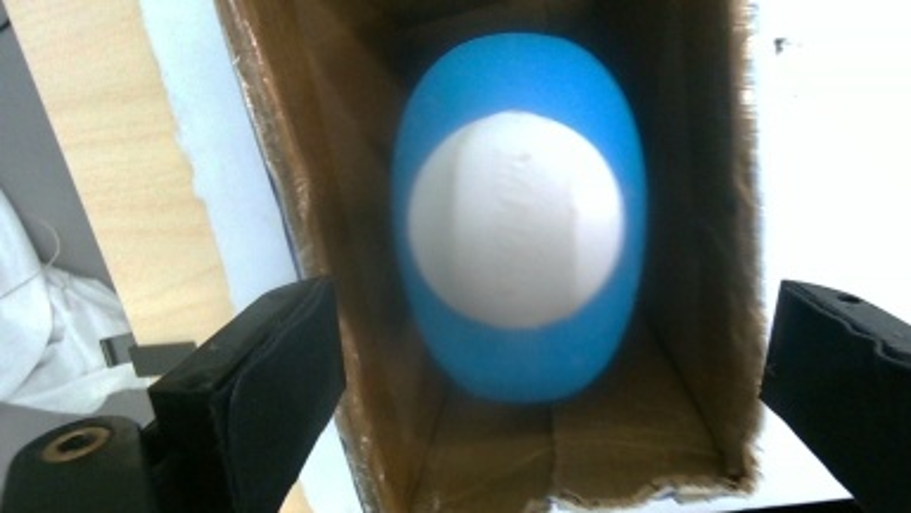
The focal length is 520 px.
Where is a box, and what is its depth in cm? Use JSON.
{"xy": [466, 461], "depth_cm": 15.3}
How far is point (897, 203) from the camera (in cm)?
25.7
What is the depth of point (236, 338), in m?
0.07
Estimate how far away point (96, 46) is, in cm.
27.5
